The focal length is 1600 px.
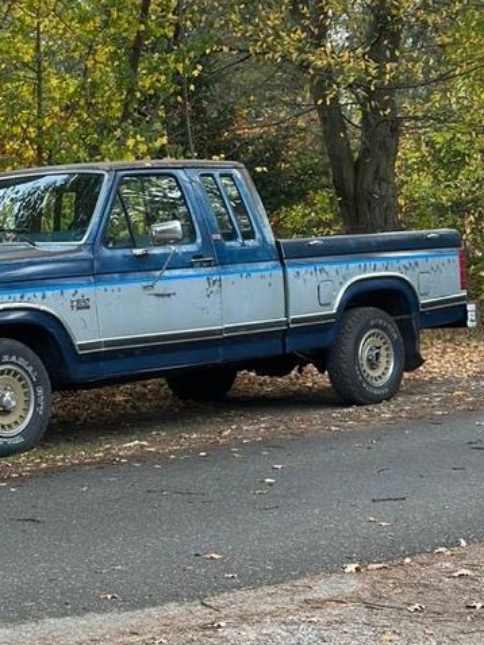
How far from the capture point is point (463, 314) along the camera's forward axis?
1424 cm

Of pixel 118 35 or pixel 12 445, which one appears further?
pixel 118 35

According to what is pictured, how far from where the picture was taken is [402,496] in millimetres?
9141

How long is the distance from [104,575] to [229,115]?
54.2ft

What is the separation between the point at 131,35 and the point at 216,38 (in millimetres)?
3357

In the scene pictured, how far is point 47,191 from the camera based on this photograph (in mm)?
11844

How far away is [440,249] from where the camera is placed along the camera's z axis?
1411 cm

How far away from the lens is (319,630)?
623 cm

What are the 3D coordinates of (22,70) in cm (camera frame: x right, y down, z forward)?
(-218, -250, 1571)

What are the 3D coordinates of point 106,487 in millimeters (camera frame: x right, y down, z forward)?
(-812, 983, 9607)

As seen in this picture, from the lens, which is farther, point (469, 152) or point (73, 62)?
point (469, 152)

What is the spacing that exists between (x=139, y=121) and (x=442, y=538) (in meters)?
9.29

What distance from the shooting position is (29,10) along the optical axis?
15421 mm

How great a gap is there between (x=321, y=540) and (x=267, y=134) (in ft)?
52.1

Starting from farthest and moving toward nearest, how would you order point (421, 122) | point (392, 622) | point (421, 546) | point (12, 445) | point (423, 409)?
point (421, 122), point (423, 409), point (12, 445), point (421, 546), point (392, 622)

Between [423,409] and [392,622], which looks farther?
[423,409]

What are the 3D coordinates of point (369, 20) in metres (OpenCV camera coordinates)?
(1.65, -3.89, 20.51)

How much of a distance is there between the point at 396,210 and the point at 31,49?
7.64m

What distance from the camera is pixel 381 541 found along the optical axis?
7.95m

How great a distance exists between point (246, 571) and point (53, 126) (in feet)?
30.5

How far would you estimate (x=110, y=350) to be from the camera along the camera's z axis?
37.4 ft

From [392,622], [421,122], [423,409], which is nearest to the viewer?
[392,622]

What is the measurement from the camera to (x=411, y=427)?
39.8 ft
